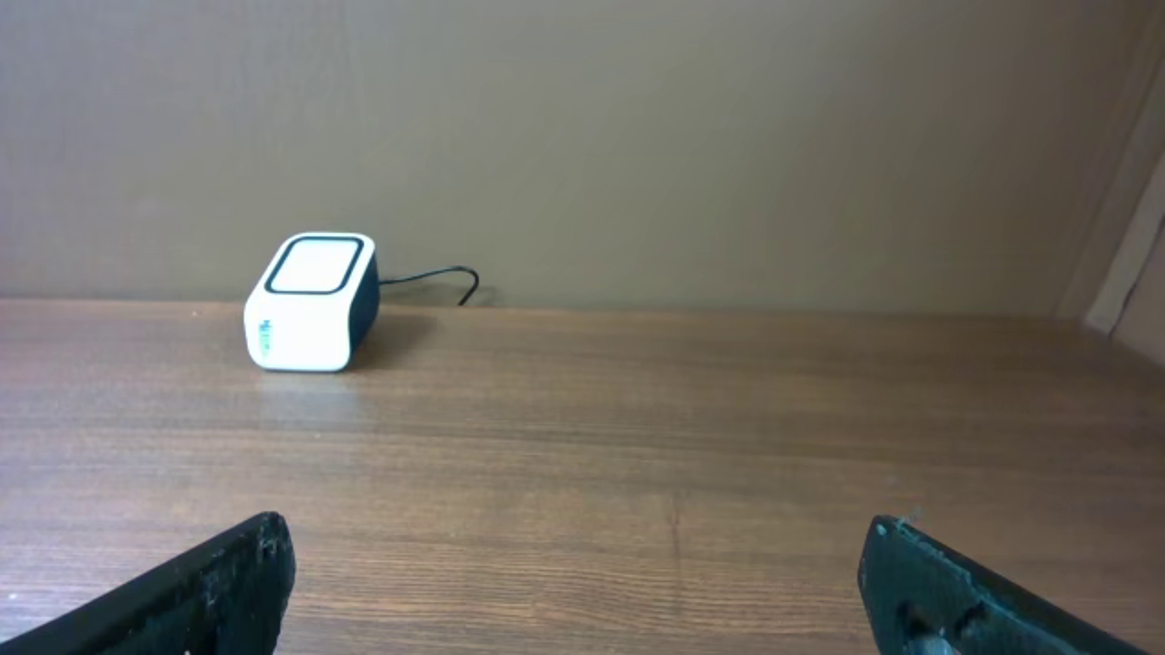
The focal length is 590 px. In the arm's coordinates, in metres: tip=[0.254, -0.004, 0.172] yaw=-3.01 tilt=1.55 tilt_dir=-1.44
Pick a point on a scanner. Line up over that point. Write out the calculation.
Scanner: at (312, 304)
Spot straight below the gripper: below the picture
Error right in the picture ≈ -0.217 m
Error up in the picture ≈ 0.374 m
Picture right, in the arm's axes = (cos(yaw), sin(yaw)) = (cos(-3.01), sin(-3.01)) = (-0.991, -0.131)
Picture up, in the arm's axes = (-sin(yaw), cos(yaw)) = (0.131, -0.991)
Move = error right × picture right + error up × picture up = -0.217 × (-0.991, -0.131) + 0.374 × (0.131, -0.991) = (0.264, -0.342) m
Goal = tip + move = (0.254, -0.004) + (0.264, -0.342) = (0.518, -0.346) m
Length of the move = √(0.264² + (-0.342)²) = 0.432 m
Lined up before the move (within 0.02 m)? 0.432 ≥ 0.02, so no
